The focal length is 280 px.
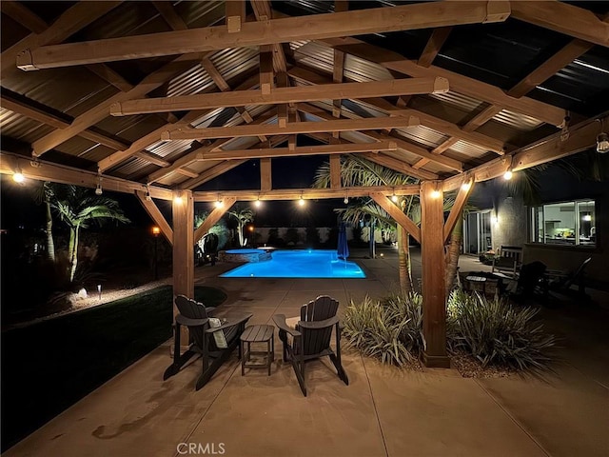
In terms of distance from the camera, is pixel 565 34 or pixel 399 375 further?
pixel 399 375

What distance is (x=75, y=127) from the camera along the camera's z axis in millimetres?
2658

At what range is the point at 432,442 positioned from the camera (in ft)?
7.92

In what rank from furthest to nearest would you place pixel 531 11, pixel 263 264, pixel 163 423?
pixel 263 264 → pixel 163 423 → pixel 531 11

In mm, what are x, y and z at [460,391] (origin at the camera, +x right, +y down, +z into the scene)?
(1748, 1833, 3180)

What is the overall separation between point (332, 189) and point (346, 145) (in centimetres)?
85

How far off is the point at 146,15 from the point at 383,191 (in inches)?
137

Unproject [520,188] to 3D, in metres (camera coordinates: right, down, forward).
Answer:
(4.02, -0.73, 5.25)

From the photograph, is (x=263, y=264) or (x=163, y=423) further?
(x=263, y=264)

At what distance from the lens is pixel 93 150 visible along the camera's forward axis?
3.38 meters

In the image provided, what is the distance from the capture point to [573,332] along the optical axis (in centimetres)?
480

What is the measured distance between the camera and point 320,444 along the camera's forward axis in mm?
2410

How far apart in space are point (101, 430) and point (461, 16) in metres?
4.19

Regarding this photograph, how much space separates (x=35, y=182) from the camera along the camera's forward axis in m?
6.16

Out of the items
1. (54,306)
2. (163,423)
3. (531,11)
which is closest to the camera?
(531,11)

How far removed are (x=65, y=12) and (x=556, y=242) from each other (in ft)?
39.6

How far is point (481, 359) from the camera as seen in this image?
3729 millimetres

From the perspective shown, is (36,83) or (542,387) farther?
(542,387)

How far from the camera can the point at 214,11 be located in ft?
7.64

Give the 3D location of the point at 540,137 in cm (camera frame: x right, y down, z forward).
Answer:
(221, -85, 266)

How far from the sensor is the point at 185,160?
408 cm

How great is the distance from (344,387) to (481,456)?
4.59ft

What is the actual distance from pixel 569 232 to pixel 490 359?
7865mm
